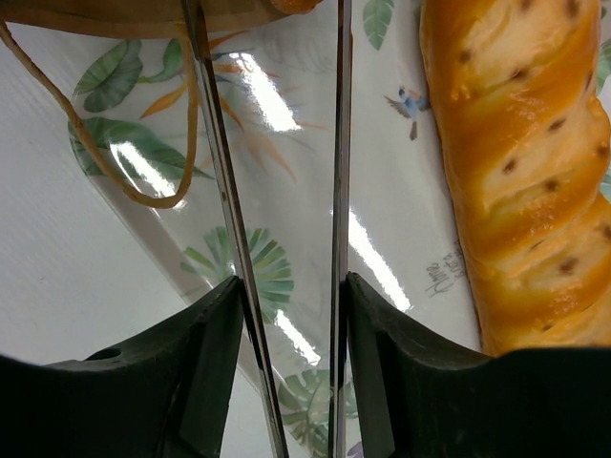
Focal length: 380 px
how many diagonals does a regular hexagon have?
A regular hexagon has 9 diagonals.
Distance of the tray at (278, 268) relative to the point at (449, 278) in centimeters? Just the number.
11.4
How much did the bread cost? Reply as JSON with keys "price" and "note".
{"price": null, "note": "can't tell the price from the photo"}
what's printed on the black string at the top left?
The string at the top left is tan rather than black, and no print is visible on it.
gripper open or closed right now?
Open, fingers apart
